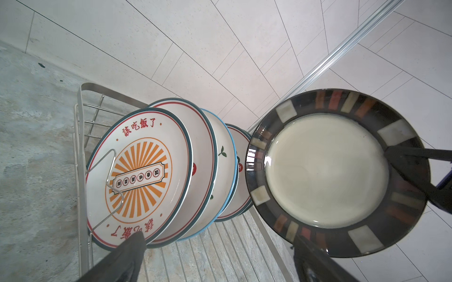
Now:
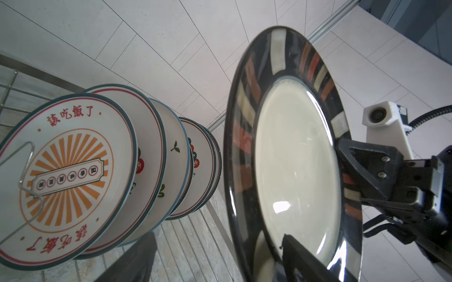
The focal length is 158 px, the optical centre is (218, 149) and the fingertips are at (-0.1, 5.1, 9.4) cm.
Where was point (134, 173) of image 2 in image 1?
[190, 175]
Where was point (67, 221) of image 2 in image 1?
[138, 214]
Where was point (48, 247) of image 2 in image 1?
[125, 234]
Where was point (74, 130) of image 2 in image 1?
[141, 138]
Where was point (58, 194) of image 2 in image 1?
[131, 191]
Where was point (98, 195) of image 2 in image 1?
[160, 194]
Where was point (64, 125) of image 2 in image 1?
[134, 135]
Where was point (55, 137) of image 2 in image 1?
[128, 145]
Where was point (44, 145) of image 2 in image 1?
[120, 152]
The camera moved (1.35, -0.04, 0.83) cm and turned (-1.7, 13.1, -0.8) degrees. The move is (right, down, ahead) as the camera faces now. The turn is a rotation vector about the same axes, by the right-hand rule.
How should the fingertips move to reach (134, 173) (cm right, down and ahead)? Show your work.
Match in image 1: (190, 175)
Lens distortion: small
Corrected for the turn = (190, 175) rotated by (1.7, -13.1, 0.8) degrees = (150, 171)
Disparity in x = 150 - 134 = 16 px
Pixels from centre = 150 - 218 = -68 px
Depth = (focal length · move right - pixels from centre · move ahead) / disparity = (158 · 1.35 - (-68) · 0.83) / 16 = (213.3 - (-56.44)) / 16 = 269.74 / 16 = 16.9 cm
Right of the camera ≈ -9.1 cm
Down from the camera ≈ 2.3 cm
Offset = (right, down, depth) - fingertips = (-9.1, 2.3, 16.9) - (-0.1, 5.1, 9.4) = (-9.0, -2.8, 7.5) cm
Would the fingertips close on that exact spot? no
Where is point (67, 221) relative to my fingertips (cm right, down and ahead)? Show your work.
Match in image 1: (138, 214)
Lens distortion: small
Corrected for the turn = (138, 214) rotated by (1.7, -13.1, 0.8) degrees = (86, 217)
Disparity in x = 86 - 67 = 19 px
Pixels from centre = 86 - 218 = -132 px
Depth = (focal length · move right - pixels from centre · move ahead) / disparity = (158 · 1.35 - (-132) · 0.83) / 19 = (213.3 - (-109.56)) / 19 = 322.86 / 19 = 17.0 cm
Right of the camera ≈ -16.3 cm
Down from the camera ≈ 7.1 cm
Offset = (right, down, depth) - fingertips = (-16.3, 7.1, 17.0) - (-0.1, 5.1, 9.4) = (-16.2, 2.0, 7.6) cm
Would the fingertips close on that exact spot? no
